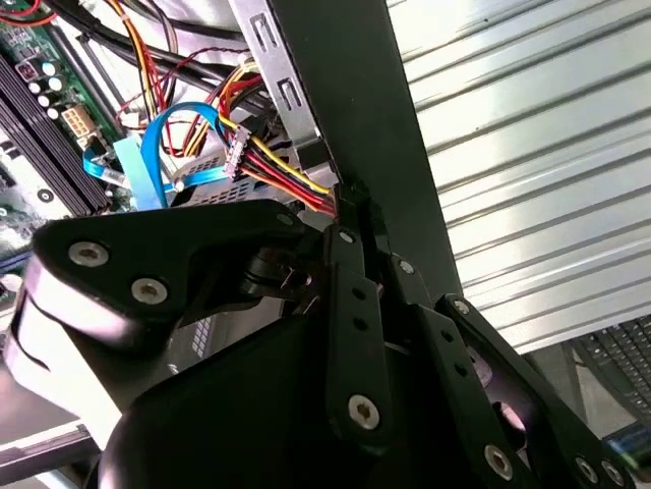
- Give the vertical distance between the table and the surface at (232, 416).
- about 0.291 meters
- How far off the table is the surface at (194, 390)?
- about 0.288 meters
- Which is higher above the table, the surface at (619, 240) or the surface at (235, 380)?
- the surface at (235, 380)
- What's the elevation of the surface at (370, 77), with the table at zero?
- about 0.179 meters
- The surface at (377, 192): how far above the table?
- about 0.178 meters
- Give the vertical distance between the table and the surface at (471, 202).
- about 0.000 meters
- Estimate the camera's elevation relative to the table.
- about 0.331 meters
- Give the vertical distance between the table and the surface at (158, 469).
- about 0.301 meters
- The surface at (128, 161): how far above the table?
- about 0.205 meters
